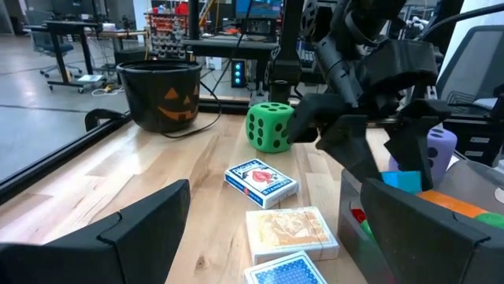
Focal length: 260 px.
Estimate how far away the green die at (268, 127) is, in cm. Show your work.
Physical size ≈ 9.6 cm
Endpoints: (266, 151), (271, 102)
Size in pixels = √((271 - 266)² + (151 - 102)²) = 49 px
Distance = focal length × physical size / size in pixels = 260 × 9.6 / 49 = 50.9 cm
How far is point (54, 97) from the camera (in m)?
3.416
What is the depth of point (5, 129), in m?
2.449
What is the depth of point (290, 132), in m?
0.279
